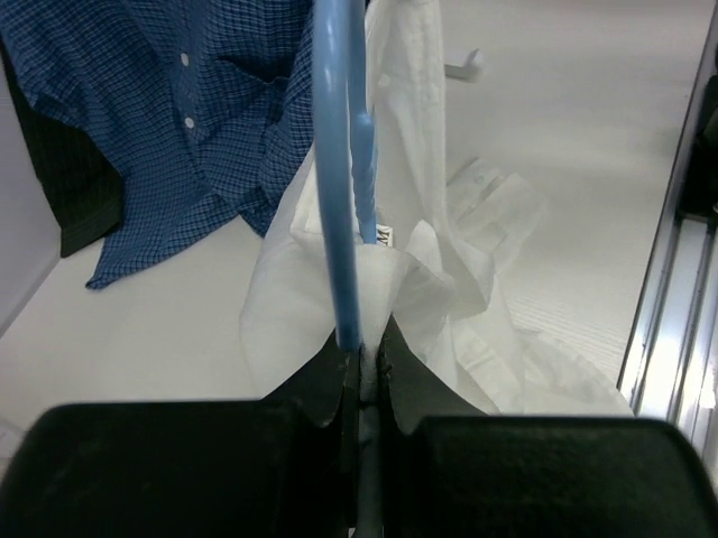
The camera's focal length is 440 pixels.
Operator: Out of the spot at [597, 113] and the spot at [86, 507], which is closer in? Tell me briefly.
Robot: The spot at [86, 507].
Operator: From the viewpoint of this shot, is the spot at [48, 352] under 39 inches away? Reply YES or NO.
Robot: YES
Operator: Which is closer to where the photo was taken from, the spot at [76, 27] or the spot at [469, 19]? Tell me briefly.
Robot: The closer one is the spot at [76, 27].
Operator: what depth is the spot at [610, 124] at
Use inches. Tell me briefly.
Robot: I'd say 20.5 inches.
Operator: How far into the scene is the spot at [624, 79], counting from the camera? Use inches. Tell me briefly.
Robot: I'd say 21.4 inches.
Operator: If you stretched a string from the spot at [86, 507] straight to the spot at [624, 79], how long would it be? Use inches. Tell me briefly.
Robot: About 26.4 inches.
